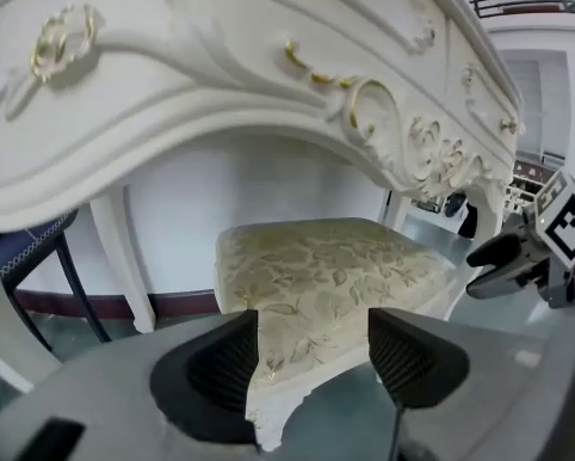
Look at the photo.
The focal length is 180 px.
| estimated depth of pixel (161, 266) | 478 mm |
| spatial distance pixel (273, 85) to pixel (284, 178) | 451 mm |
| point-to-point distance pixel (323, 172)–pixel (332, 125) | 479 mm |
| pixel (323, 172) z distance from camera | 535 mm |
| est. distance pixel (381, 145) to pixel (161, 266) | 594 mm |
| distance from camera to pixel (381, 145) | 95 mm |
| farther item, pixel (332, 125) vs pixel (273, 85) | pixel (332, 125) |
